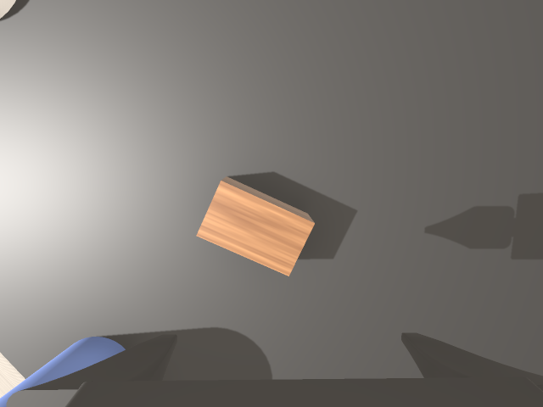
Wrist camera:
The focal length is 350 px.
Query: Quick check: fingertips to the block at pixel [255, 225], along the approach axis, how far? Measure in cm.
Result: 11.7 centimeters
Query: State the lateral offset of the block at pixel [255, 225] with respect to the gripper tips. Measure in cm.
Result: 1.6 centimeters to the left
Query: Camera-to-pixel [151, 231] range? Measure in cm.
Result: 28.6 centimeters
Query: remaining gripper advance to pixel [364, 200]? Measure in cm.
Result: 15.7 centimeters
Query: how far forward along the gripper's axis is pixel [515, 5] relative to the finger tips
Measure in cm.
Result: 15.9 centimeters
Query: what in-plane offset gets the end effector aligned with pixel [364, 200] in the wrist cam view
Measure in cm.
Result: 7.2 centimeters to the right; 3.0 centimeters up
